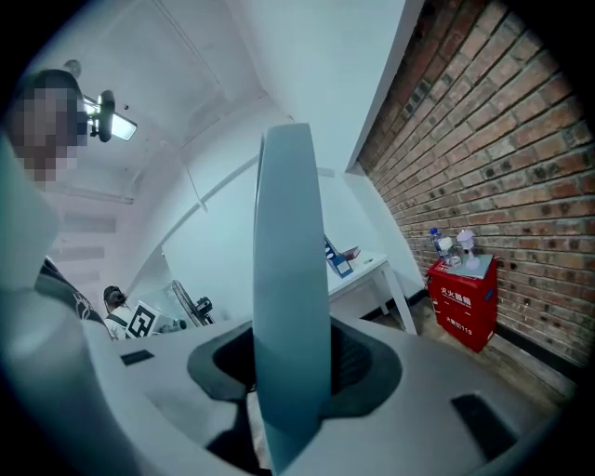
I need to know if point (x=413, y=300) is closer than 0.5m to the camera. nope
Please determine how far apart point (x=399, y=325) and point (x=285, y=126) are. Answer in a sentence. That's roughly 1.454m.
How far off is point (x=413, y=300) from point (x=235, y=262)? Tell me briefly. About 1.827m, straight-line.
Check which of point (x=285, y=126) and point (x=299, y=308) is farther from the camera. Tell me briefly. Probably point (x=285, y=126).
